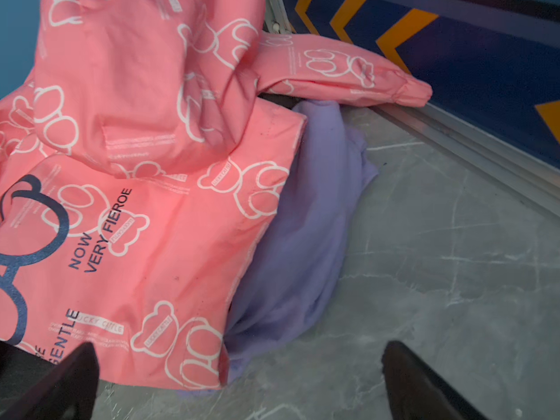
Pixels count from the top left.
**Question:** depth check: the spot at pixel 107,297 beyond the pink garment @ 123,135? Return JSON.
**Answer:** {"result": true}

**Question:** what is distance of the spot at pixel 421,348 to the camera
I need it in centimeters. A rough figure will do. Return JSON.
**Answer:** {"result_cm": 20}

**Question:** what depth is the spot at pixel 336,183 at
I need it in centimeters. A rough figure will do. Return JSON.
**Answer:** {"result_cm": 22}

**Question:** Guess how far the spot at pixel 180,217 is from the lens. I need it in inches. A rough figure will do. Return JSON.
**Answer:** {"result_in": 8}

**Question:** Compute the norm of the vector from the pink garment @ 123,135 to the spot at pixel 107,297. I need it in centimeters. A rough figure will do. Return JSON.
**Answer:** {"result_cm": 10}

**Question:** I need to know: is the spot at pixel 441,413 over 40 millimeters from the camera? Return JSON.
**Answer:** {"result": true}

